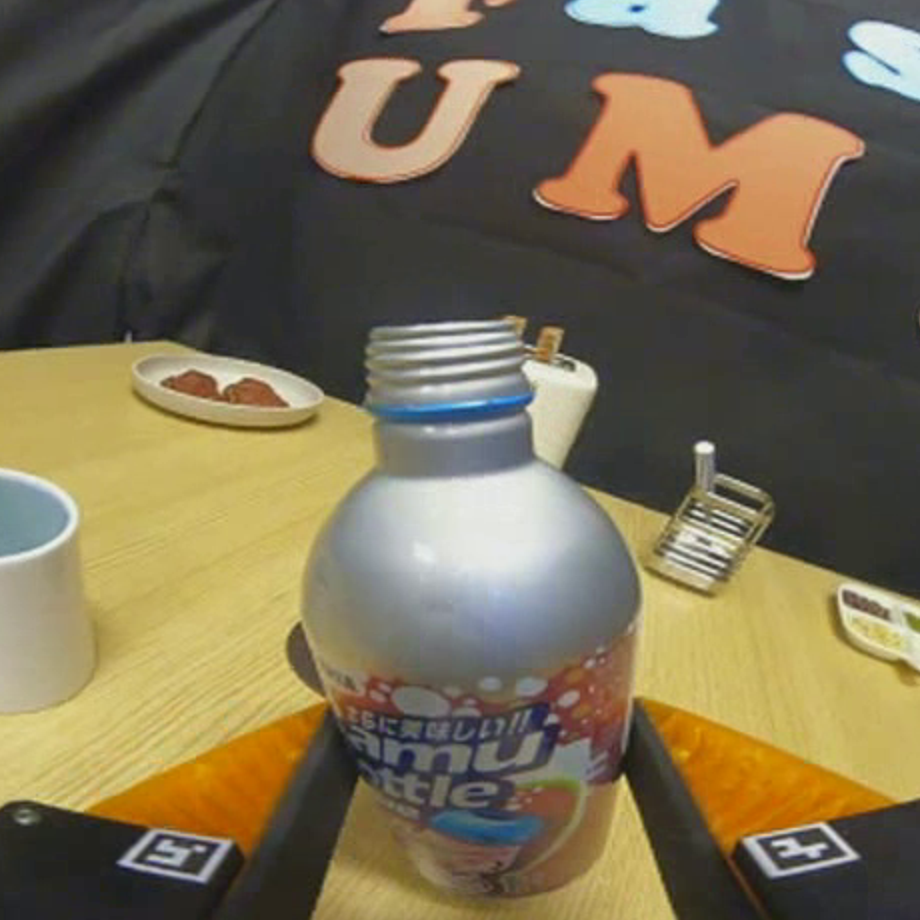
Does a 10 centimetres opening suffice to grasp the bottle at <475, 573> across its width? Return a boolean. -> true
